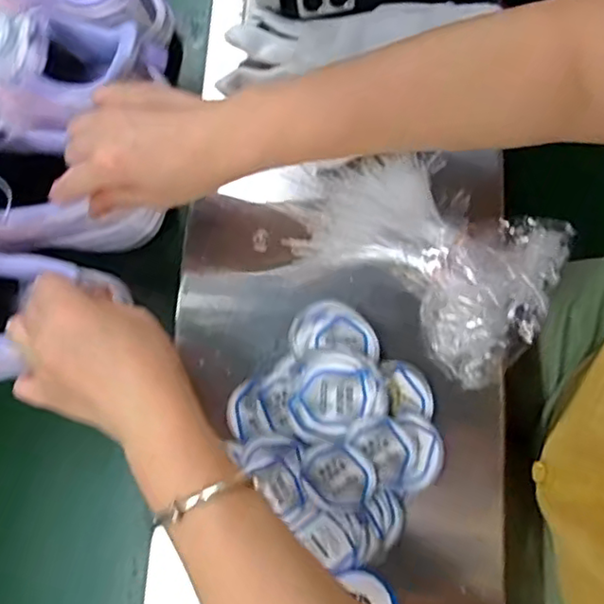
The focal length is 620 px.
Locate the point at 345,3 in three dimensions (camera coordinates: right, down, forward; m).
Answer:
(0.034, -0.237, 0.496)

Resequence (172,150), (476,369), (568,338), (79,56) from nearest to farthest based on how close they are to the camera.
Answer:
(172,150), (476,369), (79,56), (568,338)

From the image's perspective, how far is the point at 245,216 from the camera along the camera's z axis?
47.7 cm

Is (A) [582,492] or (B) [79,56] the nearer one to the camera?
(A) [582,492]

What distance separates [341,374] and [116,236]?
19.9 centimetres

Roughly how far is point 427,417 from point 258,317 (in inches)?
5.48

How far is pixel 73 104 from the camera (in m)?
0.443

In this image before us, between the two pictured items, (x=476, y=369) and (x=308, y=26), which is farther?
(x=308, y=26)

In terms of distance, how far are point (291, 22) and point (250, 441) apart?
12.84 inches

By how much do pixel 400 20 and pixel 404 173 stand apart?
0.133 metres

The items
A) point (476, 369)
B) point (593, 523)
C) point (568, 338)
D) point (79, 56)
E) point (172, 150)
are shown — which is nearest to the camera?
point (593, 523)

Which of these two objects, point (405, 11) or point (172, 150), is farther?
point (405, 11)

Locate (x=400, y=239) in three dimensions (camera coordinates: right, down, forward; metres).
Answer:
(0.070, -0.045, 0.442)

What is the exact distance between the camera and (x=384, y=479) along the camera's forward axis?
405mm

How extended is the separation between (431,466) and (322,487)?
73 millimetres

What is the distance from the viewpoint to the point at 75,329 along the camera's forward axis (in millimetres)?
345

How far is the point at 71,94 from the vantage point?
17.35 inches

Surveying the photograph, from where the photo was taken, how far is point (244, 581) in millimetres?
289

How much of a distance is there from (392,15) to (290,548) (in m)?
0.397

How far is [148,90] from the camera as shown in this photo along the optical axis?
15.52 inches

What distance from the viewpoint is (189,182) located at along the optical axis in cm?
38.3

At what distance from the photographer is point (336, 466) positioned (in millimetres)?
402

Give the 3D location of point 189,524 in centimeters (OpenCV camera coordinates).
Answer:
(-5.6, 11.0, 30.9)
